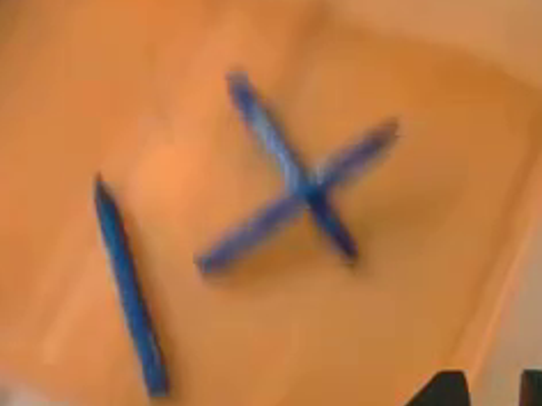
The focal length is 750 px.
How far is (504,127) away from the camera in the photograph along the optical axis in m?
0.279

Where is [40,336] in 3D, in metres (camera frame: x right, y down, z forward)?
(-0.083, 0.050, 0.294)

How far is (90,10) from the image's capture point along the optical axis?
33.9 cm

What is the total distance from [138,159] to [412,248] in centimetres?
11.3

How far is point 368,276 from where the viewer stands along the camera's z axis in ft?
0.890

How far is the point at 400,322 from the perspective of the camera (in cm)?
26.2

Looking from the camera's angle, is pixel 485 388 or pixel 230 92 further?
pixel 230 92

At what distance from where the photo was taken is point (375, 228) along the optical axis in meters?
0.277

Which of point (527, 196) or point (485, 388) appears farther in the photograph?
point (527, 196)

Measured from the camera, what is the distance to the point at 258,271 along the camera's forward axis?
0.282 metres

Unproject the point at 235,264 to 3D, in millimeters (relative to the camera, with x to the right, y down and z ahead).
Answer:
(-12, 23, 285)

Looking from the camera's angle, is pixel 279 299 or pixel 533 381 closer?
pixel 533 381

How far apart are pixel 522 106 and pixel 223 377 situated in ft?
0.497

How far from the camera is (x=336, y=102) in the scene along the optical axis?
0.299 metres

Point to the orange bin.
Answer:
(159, 47)

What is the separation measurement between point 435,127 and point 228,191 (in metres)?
0.083

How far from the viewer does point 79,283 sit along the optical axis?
29.7cm

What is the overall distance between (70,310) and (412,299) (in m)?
0.127
